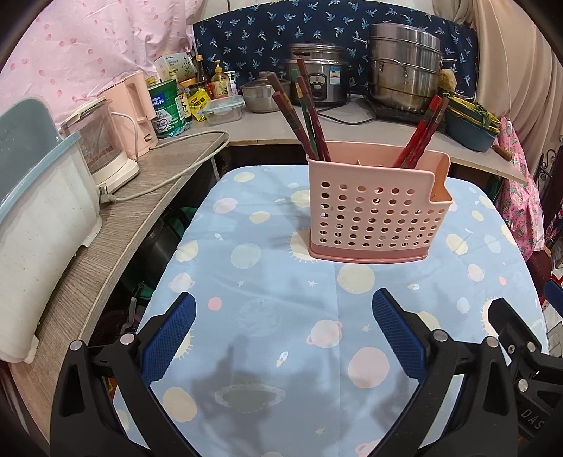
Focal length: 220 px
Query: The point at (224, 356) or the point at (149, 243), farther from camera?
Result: point at (149, 243)
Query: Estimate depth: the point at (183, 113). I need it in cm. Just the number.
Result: 63.6
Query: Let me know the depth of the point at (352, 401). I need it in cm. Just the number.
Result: 15.9
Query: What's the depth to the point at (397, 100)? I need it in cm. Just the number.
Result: 55.5
